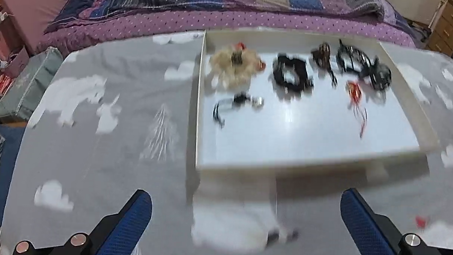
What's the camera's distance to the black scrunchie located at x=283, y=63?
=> It's roughly 34.1 cm from the lens.
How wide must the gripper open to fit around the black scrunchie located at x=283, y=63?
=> Probably around 5.9 cm.
